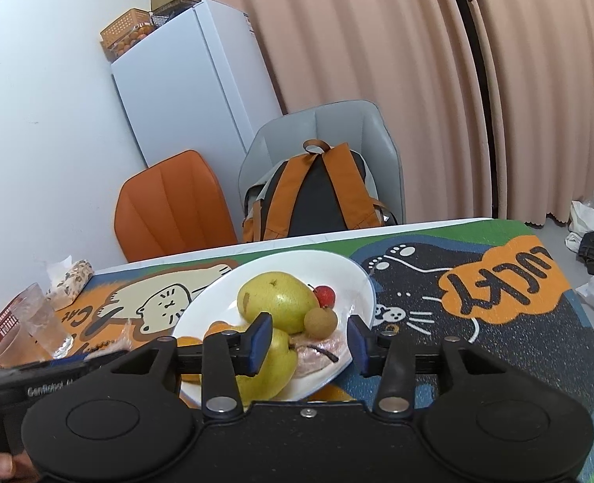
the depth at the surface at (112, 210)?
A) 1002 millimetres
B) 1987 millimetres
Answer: A
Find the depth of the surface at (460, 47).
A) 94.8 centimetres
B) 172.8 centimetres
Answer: A
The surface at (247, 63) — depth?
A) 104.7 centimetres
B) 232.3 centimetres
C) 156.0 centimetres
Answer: A
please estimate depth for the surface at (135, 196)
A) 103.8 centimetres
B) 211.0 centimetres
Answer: A
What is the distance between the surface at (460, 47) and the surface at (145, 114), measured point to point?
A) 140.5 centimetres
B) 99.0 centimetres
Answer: A
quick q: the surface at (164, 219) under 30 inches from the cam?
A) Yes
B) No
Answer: B
